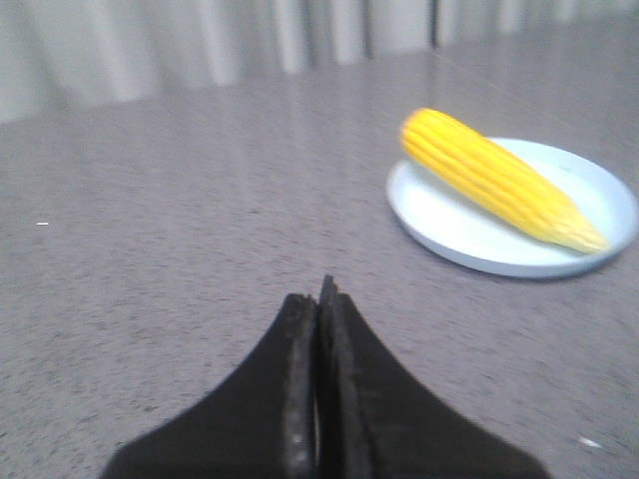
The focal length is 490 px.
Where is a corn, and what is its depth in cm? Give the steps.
Position in the image: (484, 172)
Edges: (406, 119), (601, 250)
Size in the image = sqrt((601 - 406)**2 + (250 - 119)**2) = 235 px
True size ~ 18.3 cm
Depth = focal length * true size / size in the image = 490 * 18.3 / 235 = 38.2 cm
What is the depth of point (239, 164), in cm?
51.0
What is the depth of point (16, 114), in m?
0.645
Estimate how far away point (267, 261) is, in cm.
37.4
